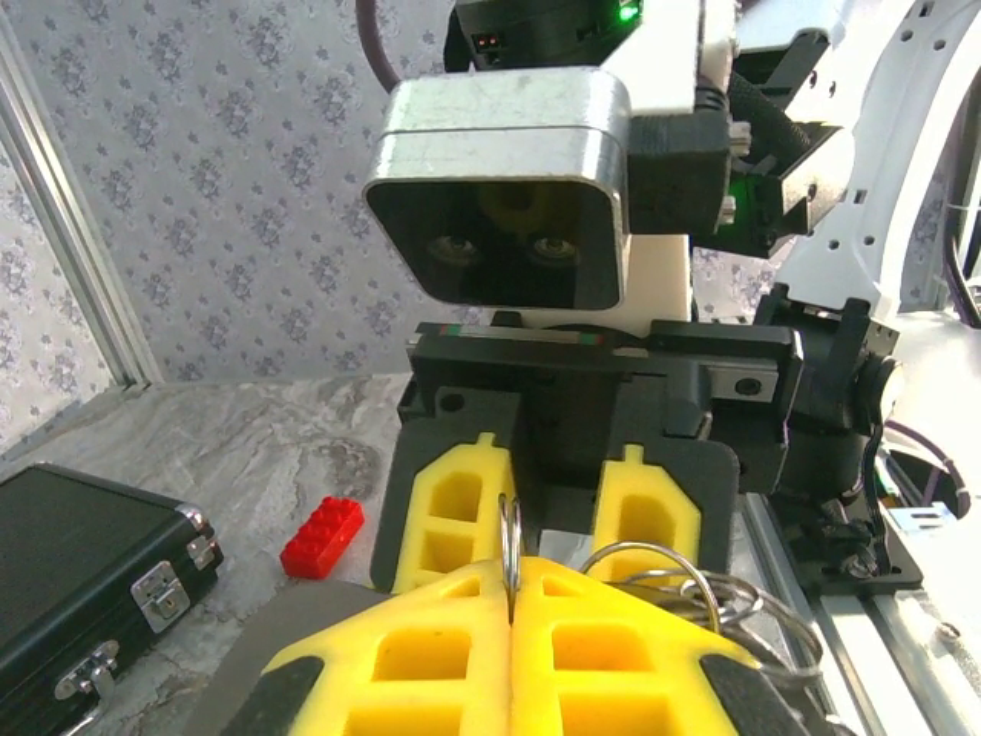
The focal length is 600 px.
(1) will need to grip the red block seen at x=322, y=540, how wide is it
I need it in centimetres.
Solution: around 3.5 cm
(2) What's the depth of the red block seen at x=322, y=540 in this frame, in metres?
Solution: around 0.430 m
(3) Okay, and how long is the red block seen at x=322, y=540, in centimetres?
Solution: around 6.6 cm
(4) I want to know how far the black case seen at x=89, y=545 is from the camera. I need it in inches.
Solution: around 14.9 in
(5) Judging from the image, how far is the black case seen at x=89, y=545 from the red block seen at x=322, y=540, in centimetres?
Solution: around 14.4 cm
